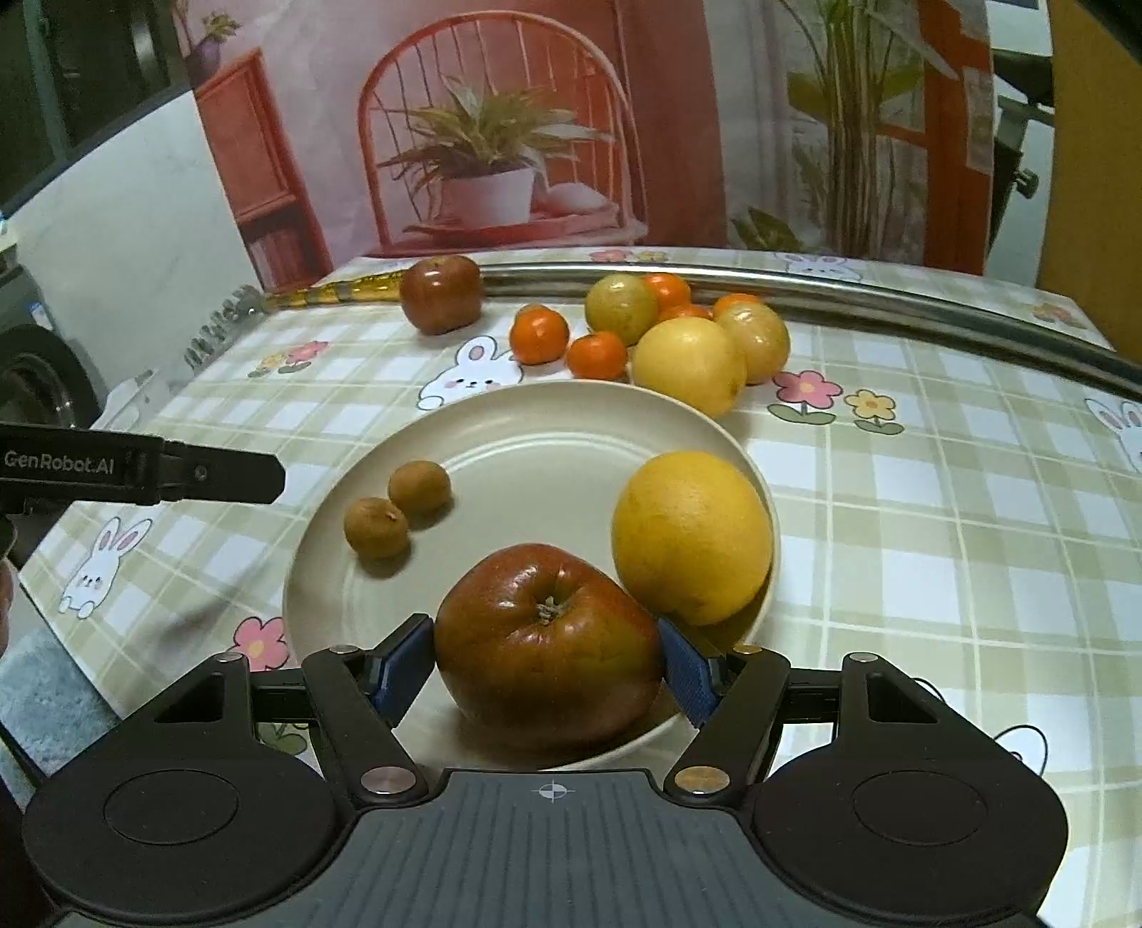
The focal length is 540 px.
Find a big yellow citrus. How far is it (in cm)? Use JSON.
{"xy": [691, 536], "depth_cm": 16.4}
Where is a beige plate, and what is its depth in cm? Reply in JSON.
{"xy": [500, 429], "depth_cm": 30.8}
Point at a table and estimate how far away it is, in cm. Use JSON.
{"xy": [928, 536], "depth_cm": 21.8}
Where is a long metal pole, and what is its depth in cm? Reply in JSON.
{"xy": [786, 283], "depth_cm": 37.3}
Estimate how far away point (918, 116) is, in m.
0.47
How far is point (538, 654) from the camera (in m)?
0.12
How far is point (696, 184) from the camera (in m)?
0.68
